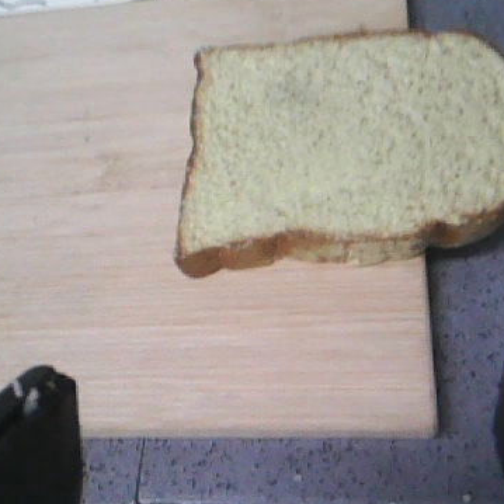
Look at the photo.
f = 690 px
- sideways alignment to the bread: right by 1.3 inches
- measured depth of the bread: 11.1 inches
